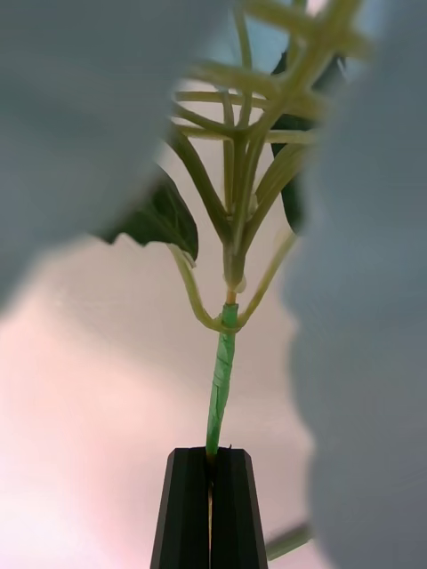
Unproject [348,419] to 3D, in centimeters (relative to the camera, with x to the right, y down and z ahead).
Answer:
(6.1, 6.1, 15.6)

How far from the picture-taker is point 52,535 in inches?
7.68

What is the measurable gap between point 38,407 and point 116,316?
0.221 feet

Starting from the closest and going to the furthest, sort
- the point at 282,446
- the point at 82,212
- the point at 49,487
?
1. the point at 82,212
2. the point at 282,446
3. the point at 49,487

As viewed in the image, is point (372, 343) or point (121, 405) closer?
point (372, 343)

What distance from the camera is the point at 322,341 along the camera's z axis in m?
0.148

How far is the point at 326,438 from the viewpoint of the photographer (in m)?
0.160

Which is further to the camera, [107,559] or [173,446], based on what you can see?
[107,559]

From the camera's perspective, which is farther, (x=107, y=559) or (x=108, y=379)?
(x=107, y=559)

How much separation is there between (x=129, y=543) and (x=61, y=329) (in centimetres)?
12.8

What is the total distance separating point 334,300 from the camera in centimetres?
13.5

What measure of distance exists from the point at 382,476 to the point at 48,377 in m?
0.165

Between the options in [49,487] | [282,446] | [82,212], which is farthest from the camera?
[49,487]

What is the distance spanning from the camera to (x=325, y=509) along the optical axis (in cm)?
17.0

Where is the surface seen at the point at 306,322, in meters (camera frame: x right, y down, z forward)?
(0.040, 0.016, 0.146)

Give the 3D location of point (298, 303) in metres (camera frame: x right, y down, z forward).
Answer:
(0.036, 0.008, 0.144)

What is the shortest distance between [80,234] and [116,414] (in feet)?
0.292

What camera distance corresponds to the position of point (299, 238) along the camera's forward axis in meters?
0.131

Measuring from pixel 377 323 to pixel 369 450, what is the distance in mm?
66

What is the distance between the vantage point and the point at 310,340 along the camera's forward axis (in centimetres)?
14.8

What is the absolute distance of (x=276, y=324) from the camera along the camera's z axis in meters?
0.148

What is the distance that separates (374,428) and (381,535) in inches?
2.46

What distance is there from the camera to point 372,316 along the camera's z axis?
0.440 feet
